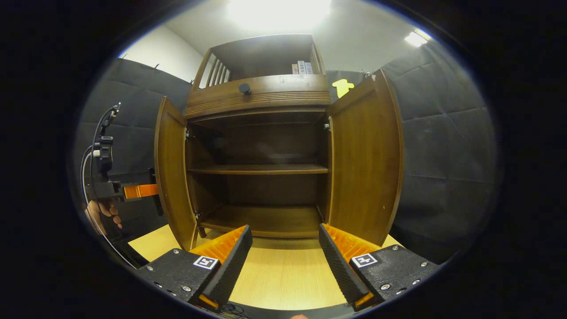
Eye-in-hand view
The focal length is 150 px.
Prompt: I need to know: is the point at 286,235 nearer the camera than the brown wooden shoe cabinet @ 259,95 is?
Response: no

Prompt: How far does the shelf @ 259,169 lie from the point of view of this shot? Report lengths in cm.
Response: 45.6

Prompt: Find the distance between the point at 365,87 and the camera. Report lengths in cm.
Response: 20.0

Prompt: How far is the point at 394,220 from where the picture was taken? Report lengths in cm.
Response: 60.6

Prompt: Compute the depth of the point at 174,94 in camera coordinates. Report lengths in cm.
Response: 82.0

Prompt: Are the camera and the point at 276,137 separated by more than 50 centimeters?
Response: yes

